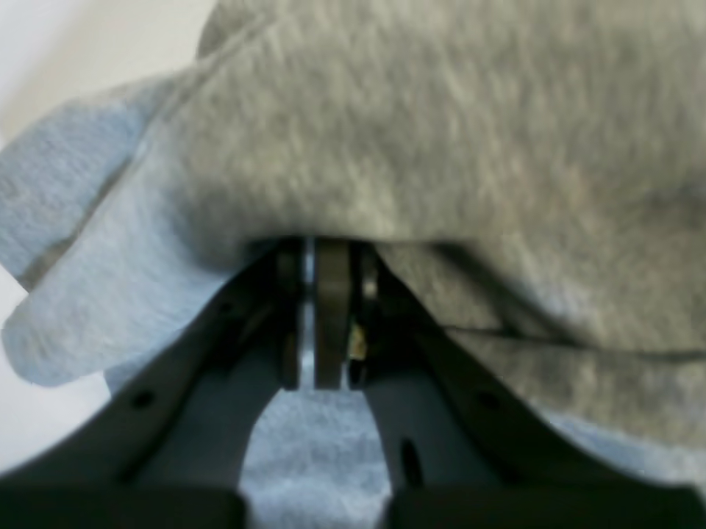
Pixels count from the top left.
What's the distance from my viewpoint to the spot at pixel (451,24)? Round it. 8 cm.
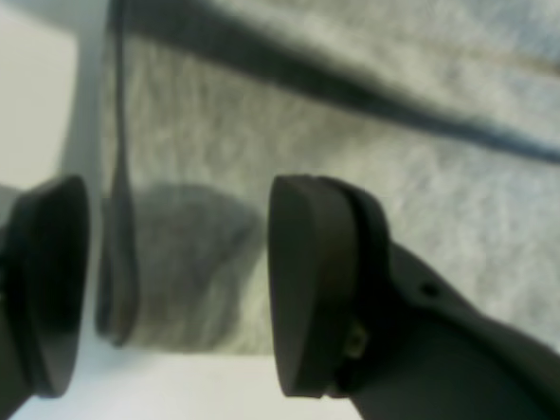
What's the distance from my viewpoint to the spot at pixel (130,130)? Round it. 12 cm.
